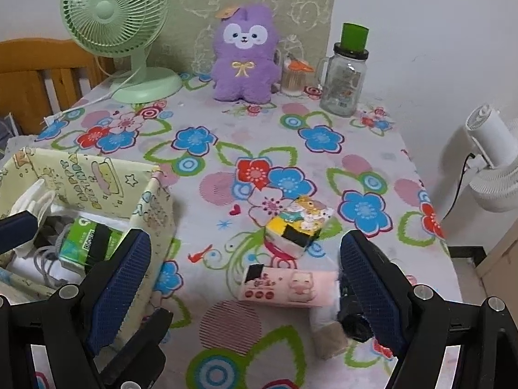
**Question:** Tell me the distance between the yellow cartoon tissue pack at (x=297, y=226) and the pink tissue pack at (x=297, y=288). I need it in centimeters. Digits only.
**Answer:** 7.8

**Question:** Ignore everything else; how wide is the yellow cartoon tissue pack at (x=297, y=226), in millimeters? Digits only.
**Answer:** 51

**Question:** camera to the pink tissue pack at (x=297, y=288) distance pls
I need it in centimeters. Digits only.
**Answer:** 24.8

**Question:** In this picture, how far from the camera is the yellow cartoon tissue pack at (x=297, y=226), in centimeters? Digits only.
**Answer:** 30.8

